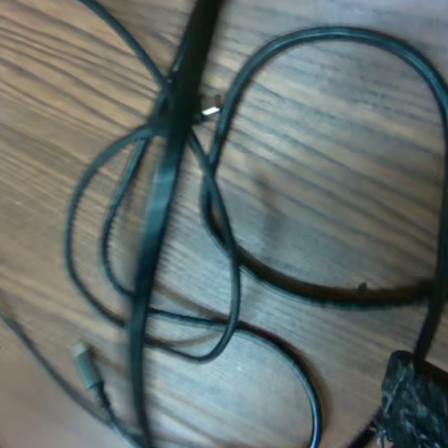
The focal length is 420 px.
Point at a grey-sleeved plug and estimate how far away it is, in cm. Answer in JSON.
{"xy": [81, 352], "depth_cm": 26.6}
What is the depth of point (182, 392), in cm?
24.2
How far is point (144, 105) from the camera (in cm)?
19.2
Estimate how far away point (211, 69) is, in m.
0.173
